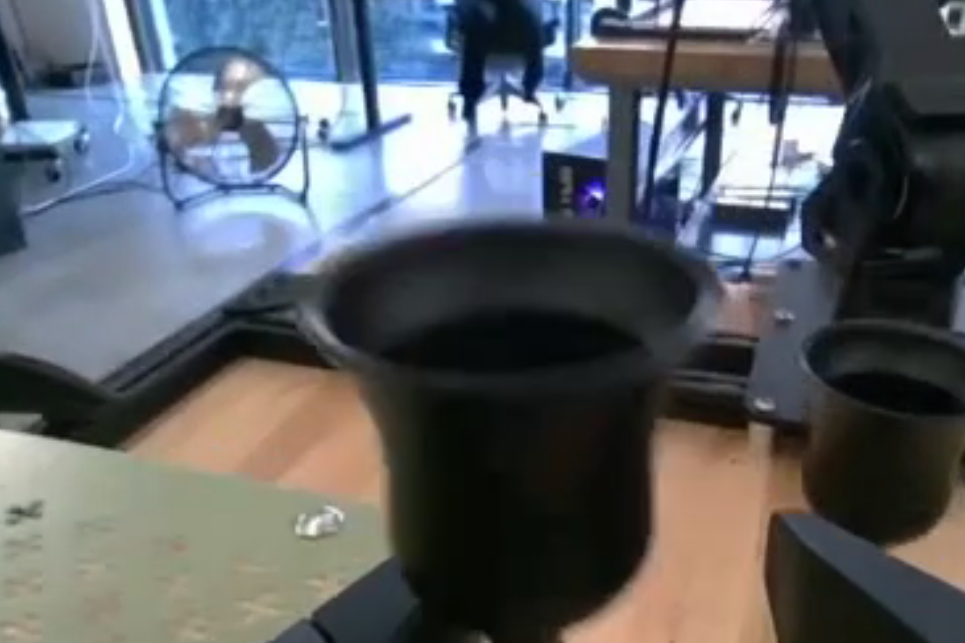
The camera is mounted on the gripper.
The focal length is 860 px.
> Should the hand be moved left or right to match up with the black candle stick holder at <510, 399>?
Left.
